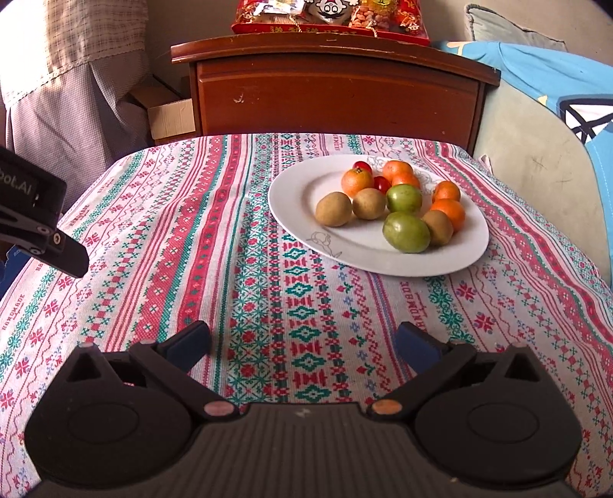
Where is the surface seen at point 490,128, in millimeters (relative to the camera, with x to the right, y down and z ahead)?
(307, -212, 357)

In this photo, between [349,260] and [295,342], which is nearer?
[295,342]

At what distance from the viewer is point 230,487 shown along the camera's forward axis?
34mm

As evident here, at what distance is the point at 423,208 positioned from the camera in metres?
0.257

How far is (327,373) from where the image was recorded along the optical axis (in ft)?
0.448

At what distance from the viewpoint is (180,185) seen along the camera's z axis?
0.986 feet

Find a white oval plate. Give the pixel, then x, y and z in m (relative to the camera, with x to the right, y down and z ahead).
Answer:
(299, 199), at (-0.003, -0.052, 0.254)

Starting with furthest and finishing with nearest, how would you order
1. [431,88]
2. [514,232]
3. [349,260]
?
[431,88] → [514,232] → [349,260]

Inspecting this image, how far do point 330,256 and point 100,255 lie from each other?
0.191m

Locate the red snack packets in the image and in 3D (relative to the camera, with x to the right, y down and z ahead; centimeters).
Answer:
[329, 17], at (5.3, -47.7, 41.5)

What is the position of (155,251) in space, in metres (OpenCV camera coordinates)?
(-0.120, -0.005, 0.212)

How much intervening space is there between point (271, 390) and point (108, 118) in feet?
1.847

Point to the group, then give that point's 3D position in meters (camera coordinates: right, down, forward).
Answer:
(357, 181), at (0.050, -0.070, 0.251)

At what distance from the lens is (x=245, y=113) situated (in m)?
0.374

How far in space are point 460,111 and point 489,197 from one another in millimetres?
177

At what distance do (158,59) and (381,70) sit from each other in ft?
2.204

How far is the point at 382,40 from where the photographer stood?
0.951 feet

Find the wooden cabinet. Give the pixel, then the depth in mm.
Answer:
(337, 91), 355 mm

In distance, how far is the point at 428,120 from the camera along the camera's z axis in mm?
378

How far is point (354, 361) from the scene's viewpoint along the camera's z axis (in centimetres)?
14.3

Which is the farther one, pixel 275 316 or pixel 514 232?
pixel 514 232
